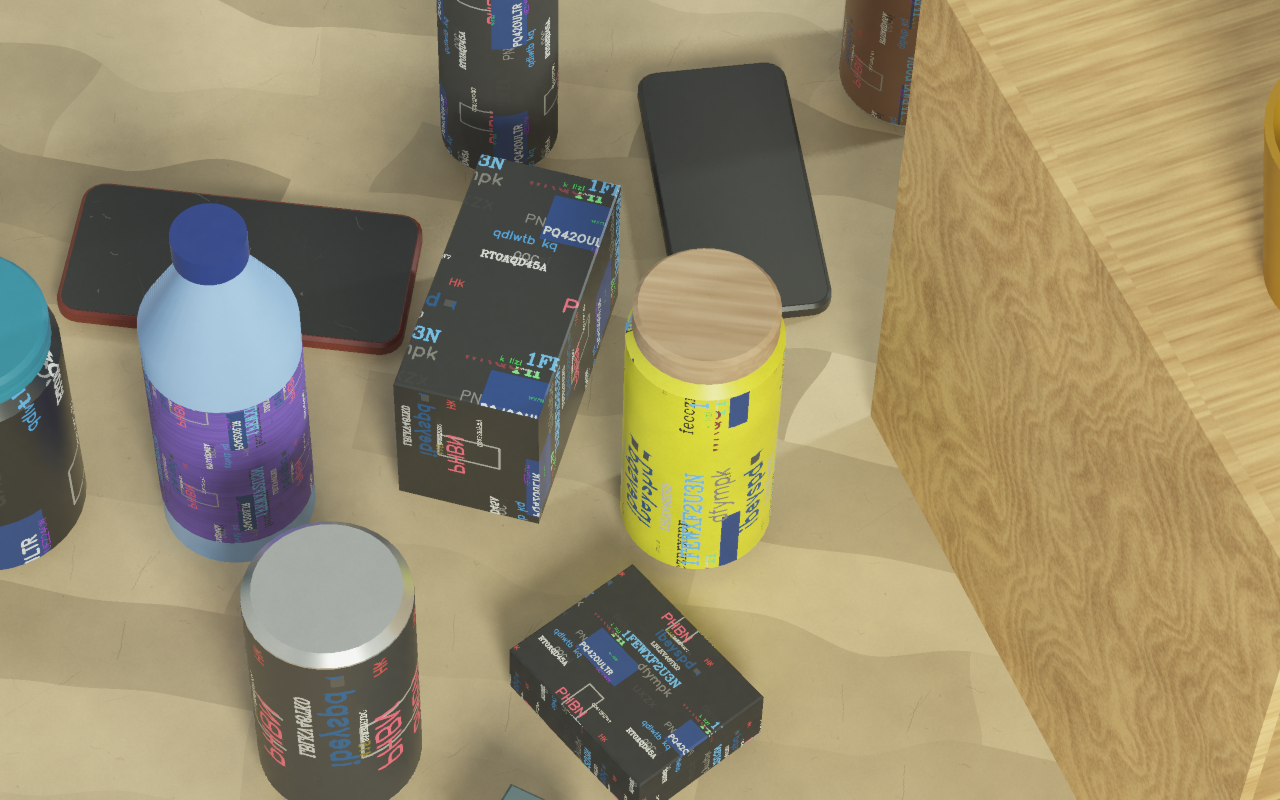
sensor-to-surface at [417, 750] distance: 1.51 m
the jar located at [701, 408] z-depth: 1.48 m
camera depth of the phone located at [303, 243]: 1.67 m
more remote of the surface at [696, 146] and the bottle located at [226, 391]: the surface at [696, 146]
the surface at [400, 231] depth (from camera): 1.67 m
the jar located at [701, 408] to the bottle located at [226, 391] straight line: 0.19 m
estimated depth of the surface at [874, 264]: 1.68 m
